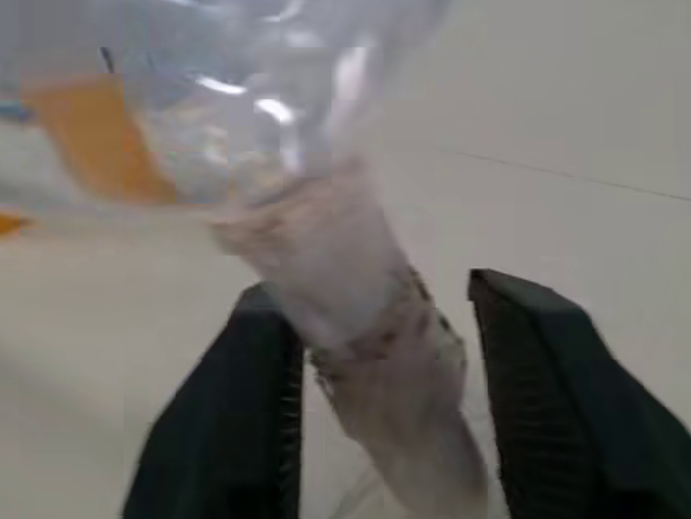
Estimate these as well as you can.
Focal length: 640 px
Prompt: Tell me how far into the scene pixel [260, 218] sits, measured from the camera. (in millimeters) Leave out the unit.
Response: 71

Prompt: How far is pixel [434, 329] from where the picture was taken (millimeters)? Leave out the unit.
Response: 81

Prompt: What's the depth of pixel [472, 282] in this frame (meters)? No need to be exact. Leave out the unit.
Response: 0.10

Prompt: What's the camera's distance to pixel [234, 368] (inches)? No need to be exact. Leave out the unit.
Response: 3

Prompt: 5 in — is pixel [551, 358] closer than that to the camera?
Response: yes

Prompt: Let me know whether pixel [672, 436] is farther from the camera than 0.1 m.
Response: no

